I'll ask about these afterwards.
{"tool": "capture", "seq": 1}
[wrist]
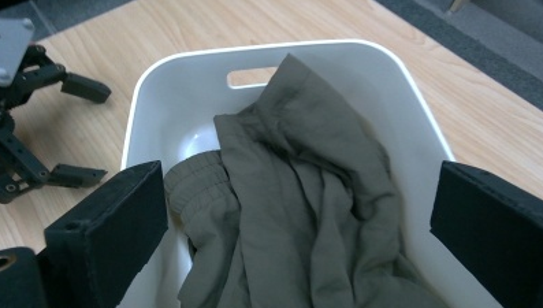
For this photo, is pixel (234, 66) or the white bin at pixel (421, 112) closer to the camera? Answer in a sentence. The white bin at pixel (421, 112) is in front.
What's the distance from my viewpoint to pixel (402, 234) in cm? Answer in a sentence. The depth is 23.6 centimetres.
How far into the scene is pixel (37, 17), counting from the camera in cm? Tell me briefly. Approximately 131.0 centimetres.
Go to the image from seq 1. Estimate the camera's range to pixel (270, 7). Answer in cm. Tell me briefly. Approximately 39.7 centimetres.
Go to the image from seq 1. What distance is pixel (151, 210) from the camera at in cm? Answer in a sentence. I'd estimate 8.1 centimetres.
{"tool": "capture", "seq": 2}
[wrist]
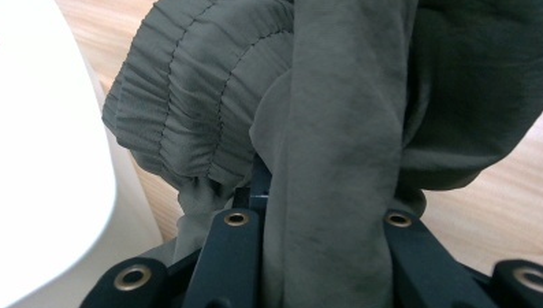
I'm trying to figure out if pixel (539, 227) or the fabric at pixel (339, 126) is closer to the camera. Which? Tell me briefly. The fabric at pixel (339, 126), I think.
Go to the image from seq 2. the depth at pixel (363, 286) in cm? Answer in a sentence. Pixel (363, 286) sits about 6.0 centimetres away.
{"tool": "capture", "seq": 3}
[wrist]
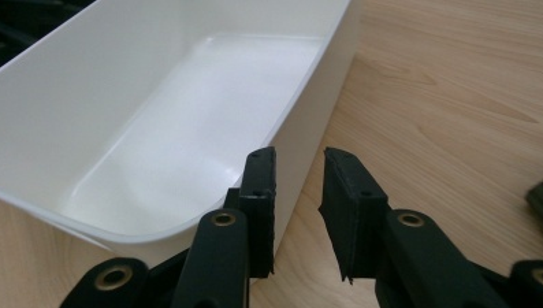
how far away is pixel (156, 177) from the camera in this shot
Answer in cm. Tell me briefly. 24.0 centimetres.
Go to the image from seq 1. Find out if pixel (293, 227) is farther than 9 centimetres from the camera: yep
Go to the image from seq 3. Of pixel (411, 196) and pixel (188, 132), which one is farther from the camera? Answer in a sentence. The more distant is pixel (188, 132).
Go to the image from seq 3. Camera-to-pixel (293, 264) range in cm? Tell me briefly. Roughly 17.5 centimetres from the viewpoint.
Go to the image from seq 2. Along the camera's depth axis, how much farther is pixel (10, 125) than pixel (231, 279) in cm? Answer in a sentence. It's 24.6 centimetres deeper.
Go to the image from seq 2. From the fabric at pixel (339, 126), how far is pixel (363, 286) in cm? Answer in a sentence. I get 3.3 centimetres.
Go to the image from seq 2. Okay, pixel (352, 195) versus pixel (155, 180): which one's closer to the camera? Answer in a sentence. Pixel (352, 195) is closer.
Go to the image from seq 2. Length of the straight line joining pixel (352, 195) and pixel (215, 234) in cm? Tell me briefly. 3.3 centimetres or so.
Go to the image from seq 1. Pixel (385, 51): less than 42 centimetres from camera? yep
